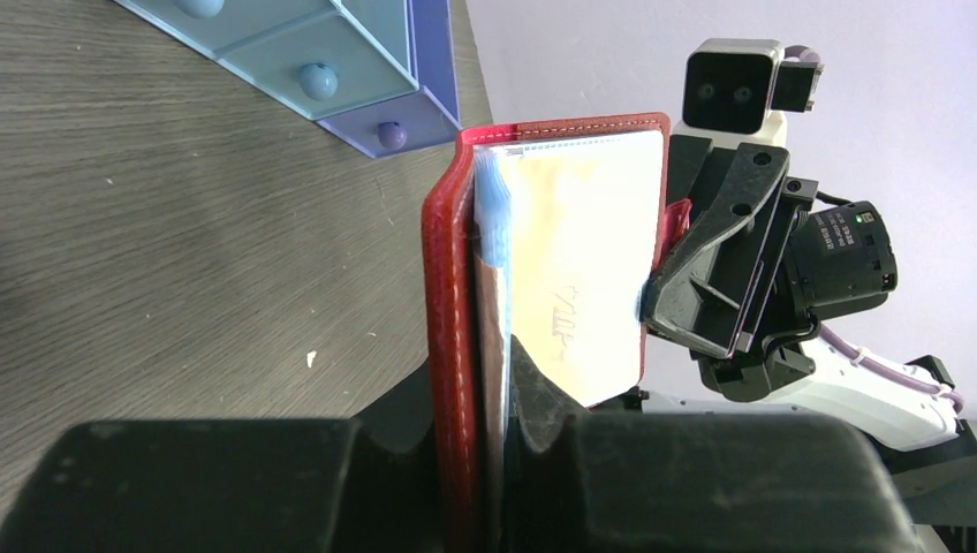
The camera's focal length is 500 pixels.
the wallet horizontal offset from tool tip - left: 0.2 centimeters
